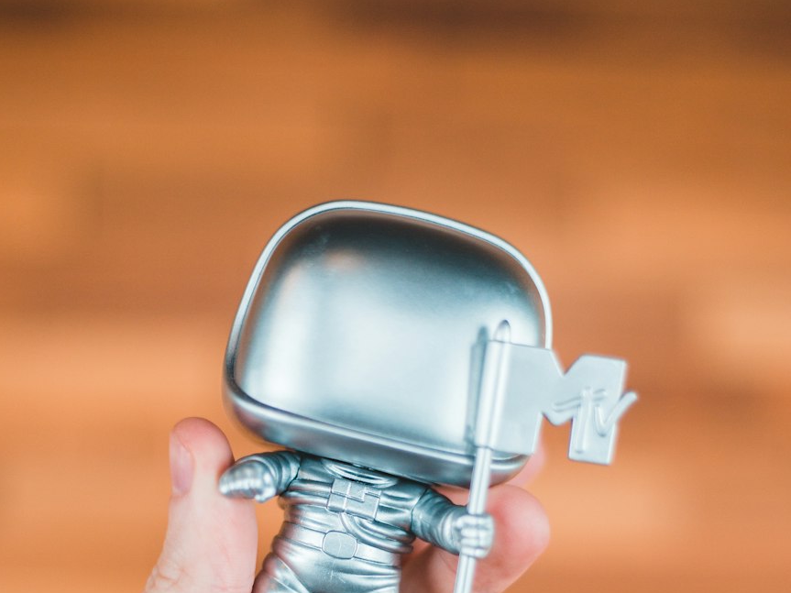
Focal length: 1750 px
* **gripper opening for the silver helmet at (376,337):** 0.06 metres.
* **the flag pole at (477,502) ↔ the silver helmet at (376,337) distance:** 0.04 metres.
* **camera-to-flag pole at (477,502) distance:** 0.33 metres.
